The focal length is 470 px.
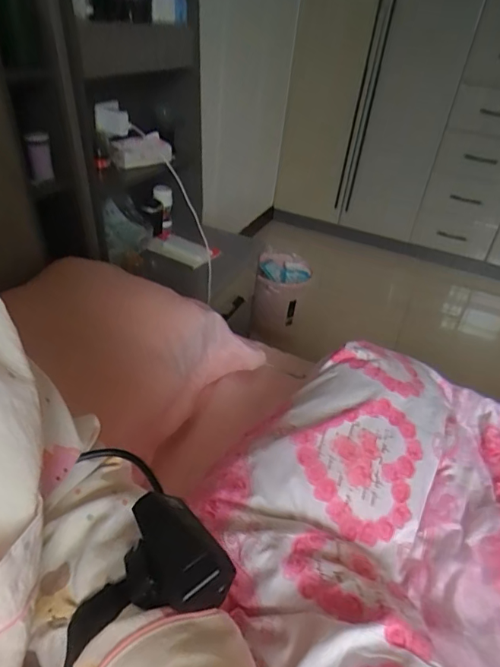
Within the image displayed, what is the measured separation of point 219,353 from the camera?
0.829m

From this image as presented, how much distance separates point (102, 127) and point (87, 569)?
1166 millimetres

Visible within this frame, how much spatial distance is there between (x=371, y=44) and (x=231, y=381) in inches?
65.83

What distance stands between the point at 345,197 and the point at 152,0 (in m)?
1.822

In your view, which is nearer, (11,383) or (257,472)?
(11,383)

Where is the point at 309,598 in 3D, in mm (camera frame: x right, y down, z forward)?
(58, 256, 456)

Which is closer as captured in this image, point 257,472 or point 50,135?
point 257,472

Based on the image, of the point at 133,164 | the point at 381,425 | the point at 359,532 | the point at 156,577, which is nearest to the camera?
the point at 156,577

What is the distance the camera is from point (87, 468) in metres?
0.323

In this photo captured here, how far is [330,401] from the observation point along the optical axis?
633 millimetres

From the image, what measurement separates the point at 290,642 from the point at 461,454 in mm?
386

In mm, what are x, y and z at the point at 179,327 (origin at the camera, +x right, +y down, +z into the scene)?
(-117, -11, 786)

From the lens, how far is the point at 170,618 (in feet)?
0.767

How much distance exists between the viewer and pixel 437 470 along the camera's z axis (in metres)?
0.640

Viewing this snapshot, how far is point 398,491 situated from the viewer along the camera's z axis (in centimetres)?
58.8

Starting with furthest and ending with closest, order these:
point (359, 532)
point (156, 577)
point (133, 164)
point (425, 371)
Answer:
point (133, 164) > point (425, 371) > point (359, 532) > point (156, 577)

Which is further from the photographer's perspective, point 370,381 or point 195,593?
point 370,381

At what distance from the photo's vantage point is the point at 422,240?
266.6 cm

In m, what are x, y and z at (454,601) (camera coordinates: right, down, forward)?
(0.228, 0.299, 0.527)

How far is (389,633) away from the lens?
41.0 cm

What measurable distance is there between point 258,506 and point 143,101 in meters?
1.116

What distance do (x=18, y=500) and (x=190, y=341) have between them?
575 mm

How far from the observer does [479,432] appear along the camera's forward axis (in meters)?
0.749
